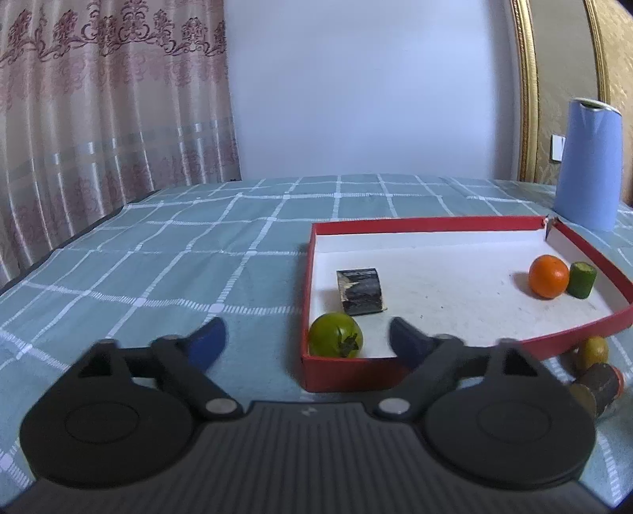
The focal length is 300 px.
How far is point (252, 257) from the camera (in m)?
0.32
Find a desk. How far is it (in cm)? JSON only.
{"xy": [166, 253], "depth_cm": 34.7}
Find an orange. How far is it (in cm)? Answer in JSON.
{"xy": [549, 276], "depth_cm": 19.8}
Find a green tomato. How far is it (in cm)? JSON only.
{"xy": [335, 335], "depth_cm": 16.3}
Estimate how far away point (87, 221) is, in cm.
75.5
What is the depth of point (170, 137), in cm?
100.7
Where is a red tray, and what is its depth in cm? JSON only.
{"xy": [427, 223], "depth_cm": 30.6}
